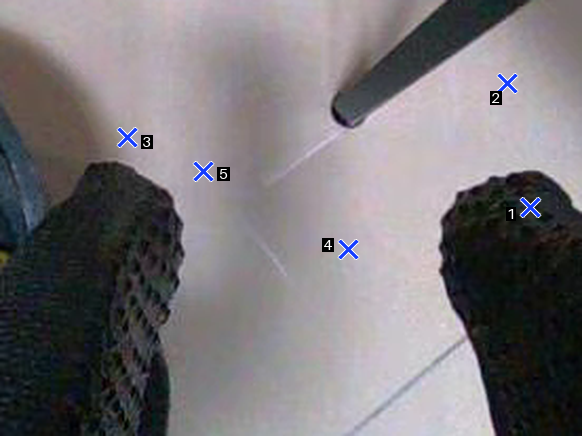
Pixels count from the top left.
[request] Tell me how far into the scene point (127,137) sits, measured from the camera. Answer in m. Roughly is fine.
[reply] 0.62 m
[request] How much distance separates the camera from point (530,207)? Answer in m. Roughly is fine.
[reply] 0.09 m
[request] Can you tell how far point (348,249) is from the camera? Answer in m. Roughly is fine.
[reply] 0.64 m
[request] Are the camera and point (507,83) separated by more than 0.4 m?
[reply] Yes
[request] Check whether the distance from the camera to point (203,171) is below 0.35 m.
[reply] No
